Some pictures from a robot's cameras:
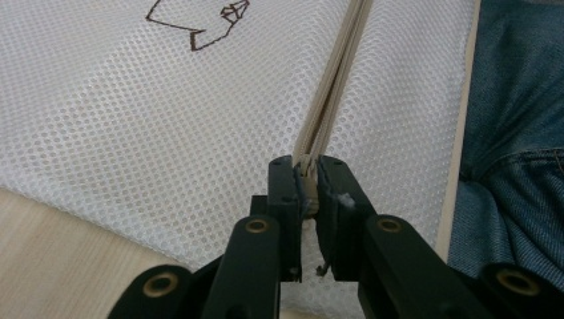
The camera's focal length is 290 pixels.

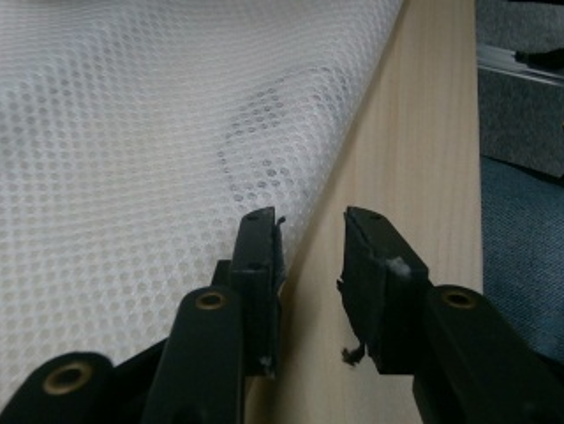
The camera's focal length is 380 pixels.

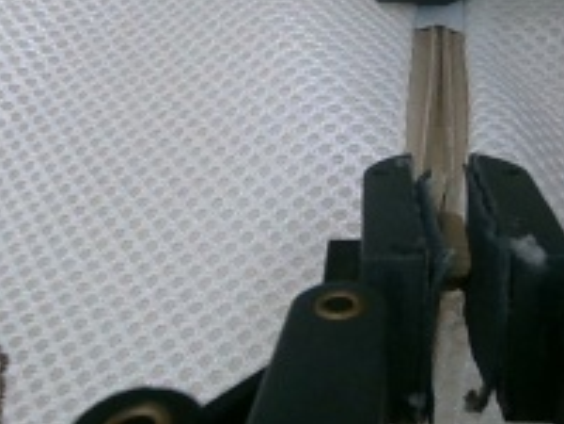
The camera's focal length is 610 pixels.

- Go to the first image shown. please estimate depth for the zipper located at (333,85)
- 0.170 m.
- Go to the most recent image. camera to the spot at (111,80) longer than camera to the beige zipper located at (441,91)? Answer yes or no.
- Yes.
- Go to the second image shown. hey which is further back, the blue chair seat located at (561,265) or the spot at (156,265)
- The blue chair seat located at (561,265).
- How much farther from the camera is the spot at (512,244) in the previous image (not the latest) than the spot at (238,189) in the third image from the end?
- 0.039 m.
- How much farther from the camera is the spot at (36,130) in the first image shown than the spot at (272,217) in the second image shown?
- 0.058 m.
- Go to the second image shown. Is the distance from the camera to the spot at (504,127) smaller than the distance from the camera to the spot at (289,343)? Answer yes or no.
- No.
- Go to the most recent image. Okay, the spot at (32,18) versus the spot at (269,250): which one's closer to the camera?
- The spot at (269,250).
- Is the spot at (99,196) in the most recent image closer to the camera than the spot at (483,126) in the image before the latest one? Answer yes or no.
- Yes.
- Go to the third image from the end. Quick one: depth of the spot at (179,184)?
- 0.146 m.
